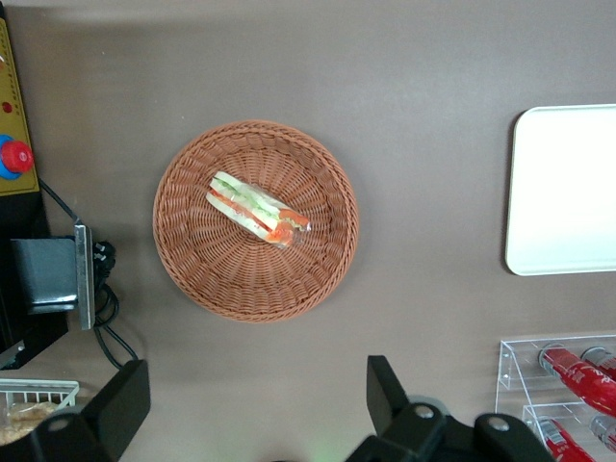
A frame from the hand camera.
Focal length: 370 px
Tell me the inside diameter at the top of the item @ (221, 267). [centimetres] 27.5
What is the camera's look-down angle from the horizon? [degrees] 79
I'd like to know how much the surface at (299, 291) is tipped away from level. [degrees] 47
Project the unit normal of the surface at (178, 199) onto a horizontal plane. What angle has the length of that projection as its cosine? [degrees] 46
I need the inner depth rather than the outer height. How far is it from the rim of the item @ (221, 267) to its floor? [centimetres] 4.6
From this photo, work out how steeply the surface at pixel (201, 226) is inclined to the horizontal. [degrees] 9
